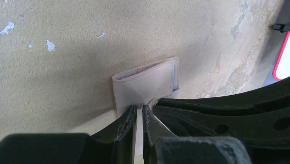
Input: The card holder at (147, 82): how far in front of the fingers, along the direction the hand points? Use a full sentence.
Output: The remaining forward travel before the fingers are even with the card holder at (147, 82) is 2 cm.
